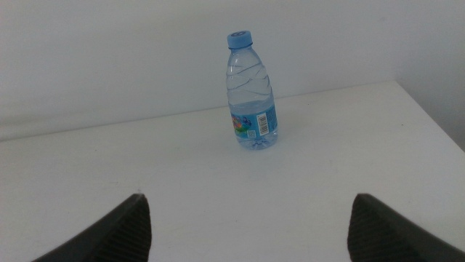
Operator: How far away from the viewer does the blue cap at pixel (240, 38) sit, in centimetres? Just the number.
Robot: 42.7
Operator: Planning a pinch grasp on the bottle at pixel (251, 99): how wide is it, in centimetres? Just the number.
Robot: 6.2
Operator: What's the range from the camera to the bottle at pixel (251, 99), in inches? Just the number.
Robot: 17.9
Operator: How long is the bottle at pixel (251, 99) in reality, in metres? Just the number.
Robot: 0.168
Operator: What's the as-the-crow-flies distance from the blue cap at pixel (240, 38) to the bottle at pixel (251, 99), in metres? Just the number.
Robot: 0.082
